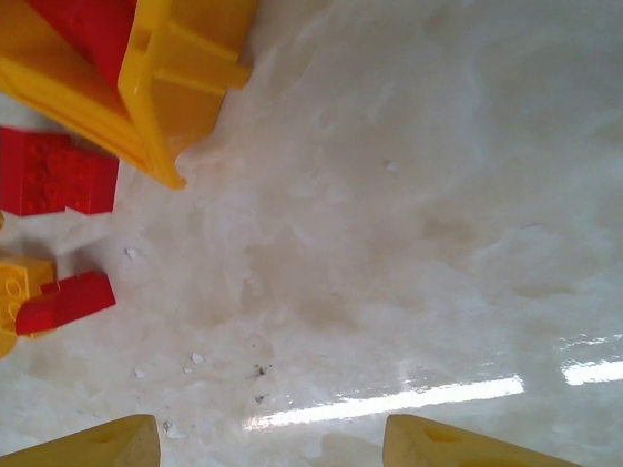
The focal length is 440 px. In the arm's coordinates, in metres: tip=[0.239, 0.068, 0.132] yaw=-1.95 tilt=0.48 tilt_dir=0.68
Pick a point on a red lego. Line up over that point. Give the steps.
Red lego: at (67, 300)
Spot straight below the gripper: (379, 291)
Gap right in the picture ≈ -0.163 m
Gap up in the picture ≈ -0.013 m
Picture right, in the arm's axes = (cos(yaw), sin(yaw)) = (cos(-1.95), sin(-1.95)) = (-0.370, -0.929)
Picture up, in the arm's axes = (-sin(yaw), cos(yaw)) = (0.929, -0.370)
Move = gap right × picture right + gap up × picture up = -0.163 × (-0.370, -0.929) + (-0.013) × (0.929, -0.370) = (0.048, 0.156) m
New position = tip + move = (0.239, 0.068) + (0.048, 0.156) = (0.287, 0.224) m
Distance to move = √(0.048² + 0.156²) = 0.163 m
Lined up before moving (within 0.02 m)? 0.163 ≥ 0.02, so no
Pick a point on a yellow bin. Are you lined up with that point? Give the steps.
Yellow bin: at (181, 67)
Spot straight below the gripper: (379, 291)
Gap right in the picture ≈ -0.063 m
Gap up in the picture ≈ 0.091 m
Picture right, in the arm's axes = (cos(yaw), sin(yaw)) = (cos(-1.95), sin(-1.95)) = (-0.370, -0.929)
Picture up, in the arm's axes = (-sin(yaw), cos(yaw)) = (0.929, -0.370)
Move = gap right × picture right + gap up × picture up = -0.063 × (-0.370, -0.929) + 0.091 × (0.929, -0.370) = (0.108, 0.025) m
New position = tip + move = (0.239, 0.068) + (0.108, 0.025) = (0.347, 0.093) m
Distance to move = √(0.108² + 0.025²) = 0.111 m
Lined up (within 0.02 m)? 0.111 ≥ 0.02, so no
